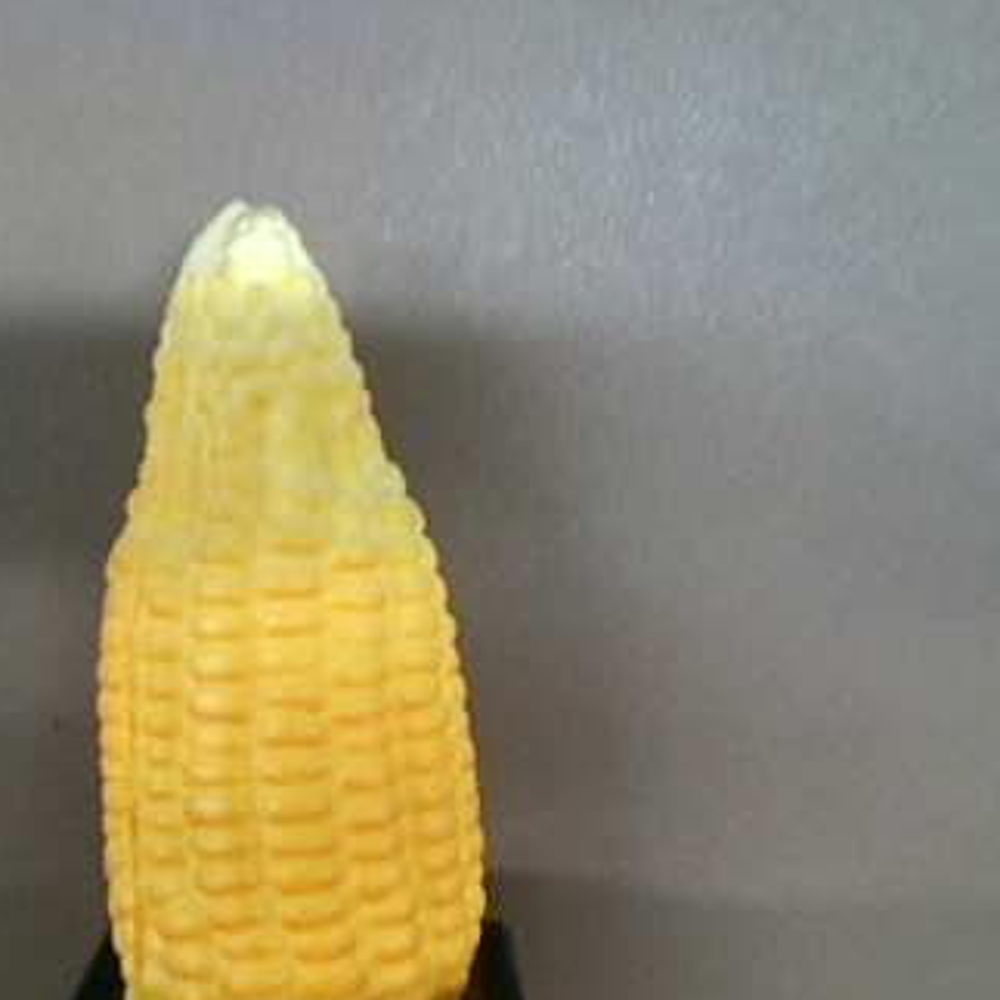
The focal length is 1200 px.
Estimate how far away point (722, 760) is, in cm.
16.0
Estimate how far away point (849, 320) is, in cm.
14.9
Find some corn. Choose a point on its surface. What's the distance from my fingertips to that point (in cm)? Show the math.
Where the fingertips would meet: pixel (308, 979), depth ≈ 16.4 cm
Corn: pixel (295, 840), depth ≈ 12.7 cm
Ahead = object depth - fingertip depth = 12.7 - 16.4 = -3.7 cm
Right of the fingertips ≈ 0.1 cm
Down from the fingertips ≈ -2.8 cm
Straight-line distance = sqrt(ahead^2 + right^2 + down^2) = sqrt((-3.7)^2 + 0.1^2 + (-2.8)^2) = 4.6 cm
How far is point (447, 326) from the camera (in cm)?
15.0
